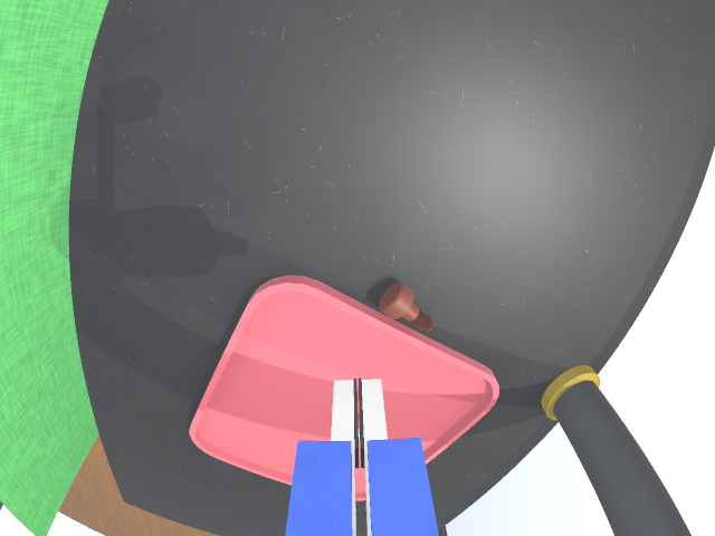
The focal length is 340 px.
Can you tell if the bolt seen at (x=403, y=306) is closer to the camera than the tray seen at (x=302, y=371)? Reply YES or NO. YES
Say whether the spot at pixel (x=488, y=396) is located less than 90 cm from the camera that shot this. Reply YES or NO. YES
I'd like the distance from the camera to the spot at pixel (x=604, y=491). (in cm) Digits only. 23.4
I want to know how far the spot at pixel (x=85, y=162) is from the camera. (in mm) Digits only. 244
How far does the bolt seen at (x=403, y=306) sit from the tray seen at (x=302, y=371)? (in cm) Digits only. 13.8
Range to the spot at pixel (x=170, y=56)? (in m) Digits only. 0.215
